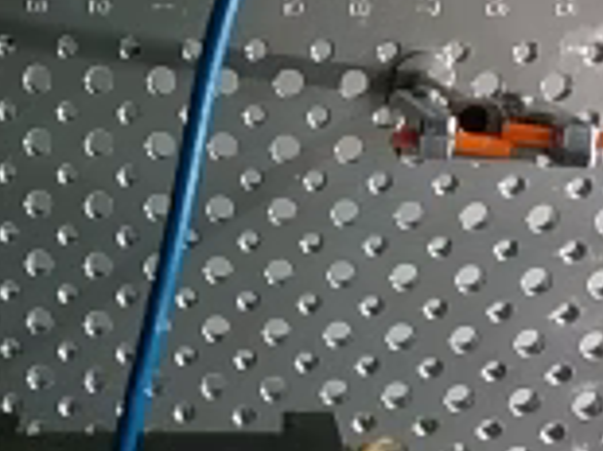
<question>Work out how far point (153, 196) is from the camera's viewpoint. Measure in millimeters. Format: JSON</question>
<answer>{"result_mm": 379}</answer>
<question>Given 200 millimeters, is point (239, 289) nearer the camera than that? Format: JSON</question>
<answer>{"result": false}</answer>
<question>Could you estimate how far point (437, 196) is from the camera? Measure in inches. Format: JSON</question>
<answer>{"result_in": 14.9}</answer>
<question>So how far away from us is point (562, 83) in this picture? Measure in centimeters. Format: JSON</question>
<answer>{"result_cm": 37.7}</answer>
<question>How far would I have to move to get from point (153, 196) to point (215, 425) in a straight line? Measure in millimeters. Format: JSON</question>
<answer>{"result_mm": 81}</answer>
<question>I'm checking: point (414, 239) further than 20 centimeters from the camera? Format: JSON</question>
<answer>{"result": true}</answer>
